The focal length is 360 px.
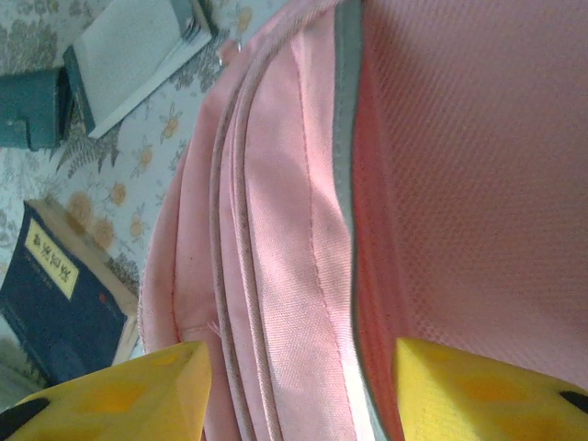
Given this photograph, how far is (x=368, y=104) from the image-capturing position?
118 mm

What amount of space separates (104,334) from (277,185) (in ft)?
0.773

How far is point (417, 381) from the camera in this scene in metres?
0.077

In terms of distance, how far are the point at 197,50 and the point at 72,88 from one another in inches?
5.40

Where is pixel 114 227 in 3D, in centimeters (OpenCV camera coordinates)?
(-15.7, 0.6, 30.6)

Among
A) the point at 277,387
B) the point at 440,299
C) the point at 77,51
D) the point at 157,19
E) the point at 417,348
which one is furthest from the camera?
the point at 77,51

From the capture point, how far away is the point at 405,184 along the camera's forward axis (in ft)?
0.377

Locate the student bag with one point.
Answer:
(459, 184)

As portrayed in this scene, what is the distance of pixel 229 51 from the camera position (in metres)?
0.252

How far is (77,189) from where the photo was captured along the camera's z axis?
33.2cm

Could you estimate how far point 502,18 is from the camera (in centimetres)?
11.2

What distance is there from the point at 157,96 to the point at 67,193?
139mm

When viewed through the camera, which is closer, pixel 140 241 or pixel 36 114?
pixel 140 241

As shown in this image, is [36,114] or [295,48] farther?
[36,114]

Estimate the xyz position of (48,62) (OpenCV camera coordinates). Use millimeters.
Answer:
(-257, -163, 366)

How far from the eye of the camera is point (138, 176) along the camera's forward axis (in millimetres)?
295

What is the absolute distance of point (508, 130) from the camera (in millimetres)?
109

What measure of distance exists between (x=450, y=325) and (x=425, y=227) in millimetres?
31
